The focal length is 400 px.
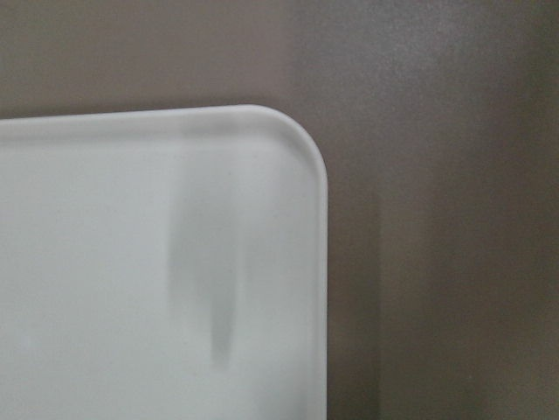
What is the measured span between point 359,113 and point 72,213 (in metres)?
0.15

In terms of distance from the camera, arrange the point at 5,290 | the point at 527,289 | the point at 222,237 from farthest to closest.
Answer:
the point at 5,290
the point at 222,237
the point at 527,289

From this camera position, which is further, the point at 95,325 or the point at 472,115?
the point at 95,325

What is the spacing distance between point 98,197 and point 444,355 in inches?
6.81

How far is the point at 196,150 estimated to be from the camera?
7.39 inches

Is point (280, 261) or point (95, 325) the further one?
point (95, 325)

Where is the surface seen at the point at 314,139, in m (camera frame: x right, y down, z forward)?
(0.014, -0.030, 0.175)

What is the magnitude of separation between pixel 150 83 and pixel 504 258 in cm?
17.3

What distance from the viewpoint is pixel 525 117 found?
0.514 ft

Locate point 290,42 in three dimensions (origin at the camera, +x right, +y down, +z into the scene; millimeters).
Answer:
(4, -73, 178)

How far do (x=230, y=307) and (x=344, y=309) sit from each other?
0.05 m

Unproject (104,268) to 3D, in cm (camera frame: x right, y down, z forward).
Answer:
(-8.6, 2.9, 19.8)

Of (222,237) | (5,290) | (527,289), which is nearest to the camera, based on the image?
(527,289)

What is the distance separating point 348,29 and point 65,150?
0.489 feet

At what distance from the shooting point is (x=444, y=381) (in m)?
0.16

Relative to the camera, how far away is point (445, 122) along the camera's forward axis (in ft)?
0.54

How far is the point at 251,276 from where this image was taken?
7.13 inches

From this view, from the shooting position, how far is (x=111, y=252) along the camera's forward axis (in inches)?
7.77

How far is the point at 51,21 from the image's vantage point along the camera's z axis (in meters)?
0.21

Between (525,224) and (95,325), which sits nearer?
(525,224)

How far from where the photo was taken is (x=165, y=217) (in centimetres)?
19.1

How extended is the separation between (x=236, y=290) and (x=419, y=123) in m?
0.11

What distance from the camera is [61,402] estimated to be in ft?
0.67
